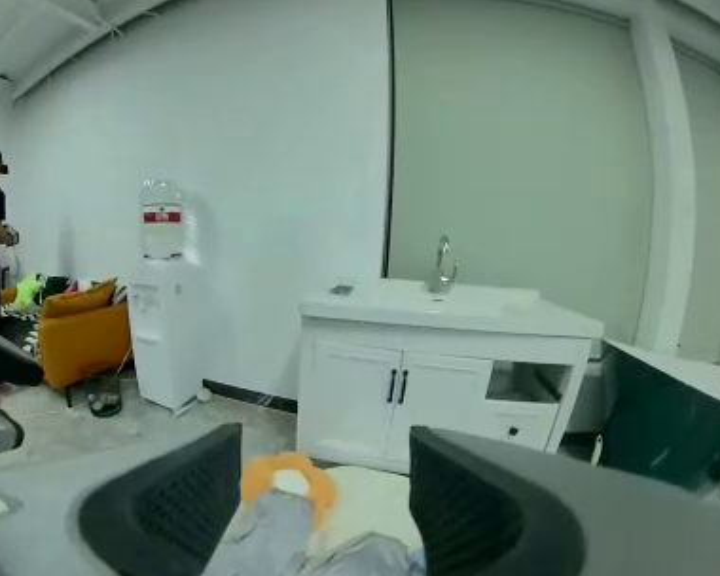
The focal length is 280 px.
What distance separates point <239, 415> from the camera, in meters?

Approximately 1.466 m.

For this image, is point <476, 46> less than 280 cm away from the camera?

yes

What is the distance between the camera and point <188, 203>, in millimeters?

Roughly 1450 mm.

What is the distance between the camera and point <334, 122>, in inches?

Maybe 52.6 in.

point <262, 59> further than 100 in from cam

no

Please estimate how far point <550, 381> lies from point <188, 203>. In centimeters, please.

Estimated: 196.4 cm.

